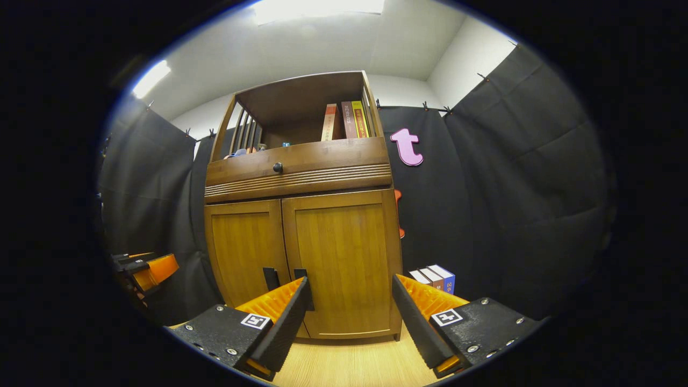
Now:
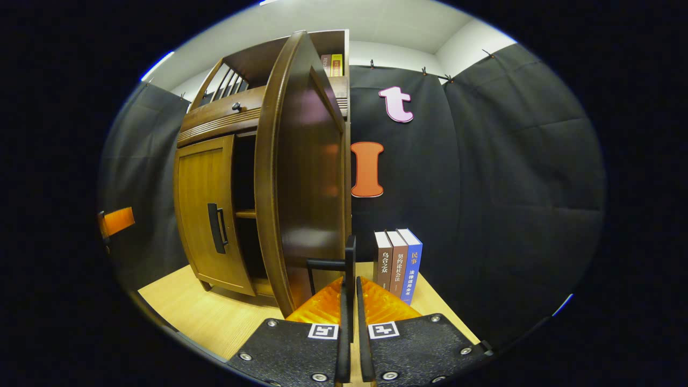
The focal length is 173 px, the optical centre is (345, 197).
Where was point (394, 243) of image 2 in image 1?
[432, 279]
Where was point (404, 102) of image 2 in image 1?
[413, 144]
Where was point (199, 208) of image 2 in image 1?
[245, 269]
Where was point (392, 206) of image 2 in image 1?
[415, 246]
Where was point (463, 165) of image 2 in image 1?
[471, 197]
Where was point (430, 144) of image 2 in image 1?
[441, 183]
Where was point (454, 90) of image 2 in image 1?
[454, 122]
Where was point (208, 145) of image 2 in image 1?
[249, 207]
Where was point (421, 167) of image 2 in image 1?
[436, 206]
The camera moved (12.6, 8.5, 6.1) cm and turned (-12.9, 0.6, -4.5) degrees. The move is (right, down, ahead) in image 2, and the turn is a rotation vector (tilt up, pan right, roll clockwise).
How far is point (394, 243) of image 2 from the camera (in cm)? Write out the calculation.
Same point in image 1: (432, 279)
Lens distortion: too large to triangulate
Depth ~ 46.0 cm
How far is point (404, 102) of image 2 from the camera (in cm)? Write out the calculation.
Same point in image 1: (413, 144)
Lens distortion: too large to triangulate
Depth ~ 89.8 cm
